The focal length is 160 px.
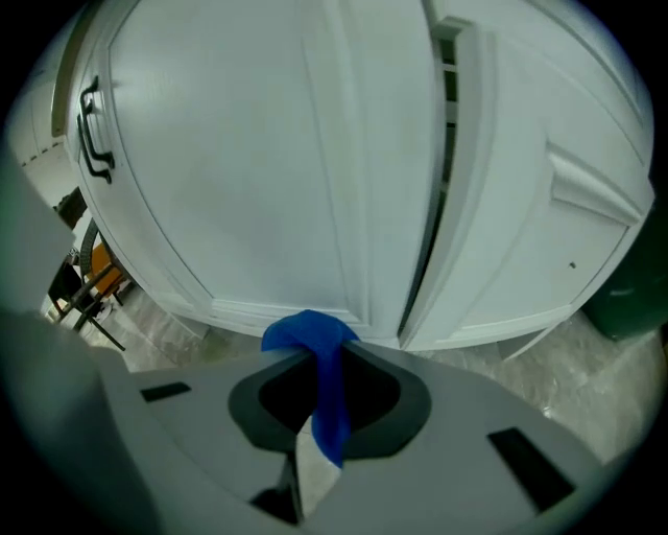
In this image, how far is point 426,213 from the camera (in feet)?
0.261

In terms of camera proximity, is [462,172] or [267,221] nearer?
[462,172]

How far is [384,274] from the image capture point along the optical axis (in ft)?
0.385

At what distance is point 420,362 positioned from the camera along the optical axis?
0.215ft

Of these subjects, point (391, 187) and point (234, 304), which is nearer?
point (391, 187)

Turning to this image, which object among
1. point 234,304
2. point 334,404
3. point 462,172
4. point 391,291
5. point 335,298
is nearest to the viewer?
point 462,172

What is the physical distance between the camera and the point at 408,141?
0.192 feet

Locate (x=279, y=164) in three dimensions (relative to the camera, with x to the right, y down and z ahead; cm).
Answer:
(-3.0, -5.4, 7.6)

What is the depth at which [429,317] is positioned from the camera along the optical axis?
0.127 metres

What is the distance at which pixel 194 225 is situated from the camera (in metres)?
0.115

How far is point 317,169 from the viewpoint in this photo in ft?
0.247

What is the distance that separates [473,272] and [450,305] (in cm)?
3.9

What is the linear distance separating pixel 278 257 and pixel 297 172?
7.0 cm

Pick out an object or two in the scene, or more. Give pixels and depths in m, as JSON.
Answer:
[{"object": "cloth", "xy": [309, 333], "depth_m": 0.096}]

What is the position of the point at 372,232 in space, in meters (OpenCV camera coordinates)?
(0.024, -0.019, 0.096)

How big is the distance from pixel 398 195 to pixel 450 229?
0.118ft

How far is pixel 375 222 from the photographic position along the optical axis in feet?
0.298

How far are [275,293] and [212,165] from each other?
13.0 centimetres
